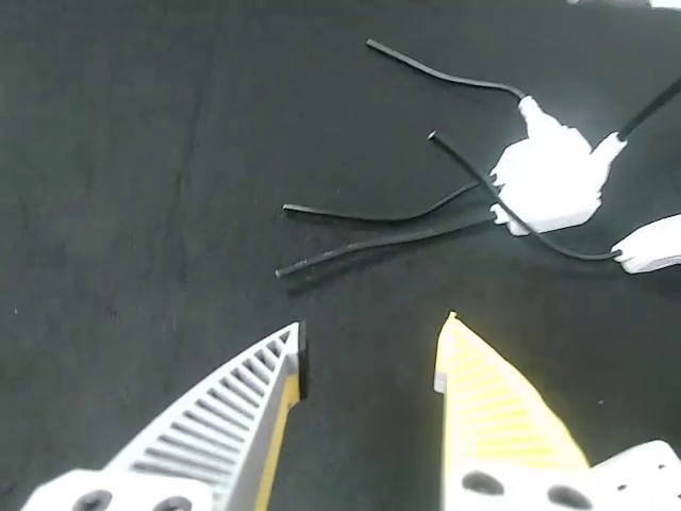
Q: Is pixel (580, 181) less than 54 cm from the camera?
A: Yes
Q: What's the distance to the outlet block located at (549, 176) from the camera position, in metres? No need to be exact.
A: About 0.27 m from the camera.
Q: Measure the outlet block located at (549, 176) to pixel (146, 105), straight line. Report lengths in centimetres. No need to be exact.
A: Somewhere around 25 cm.
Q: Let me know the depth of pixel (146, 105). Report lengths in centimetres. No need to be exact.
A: Close to 31 cm.
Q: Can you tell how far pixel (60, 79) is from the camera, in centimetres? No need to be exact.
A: About 32 cm from the camera.
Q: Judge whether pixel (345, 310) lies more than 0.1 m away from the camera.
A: Yes
